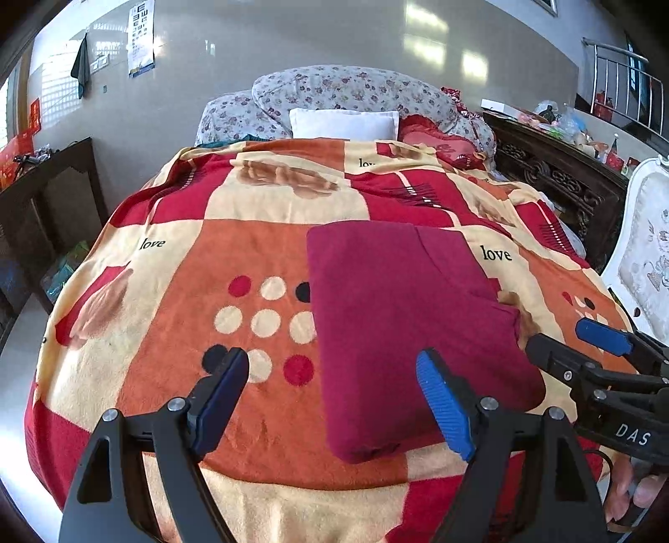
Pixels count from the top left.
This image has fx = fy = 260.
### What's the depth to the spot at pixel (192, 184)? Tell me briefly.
Roughly 437 mm.

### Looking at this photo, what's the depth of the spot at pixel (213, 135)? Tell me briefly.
Roughly 809 mm.

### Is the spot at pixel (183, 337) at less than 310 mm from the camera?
Yep.

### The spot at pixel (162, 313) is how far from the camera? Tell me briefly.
Somewhere near 240 mm.

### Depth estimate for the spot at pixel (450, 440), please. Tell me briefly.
Maybe 69 mm.

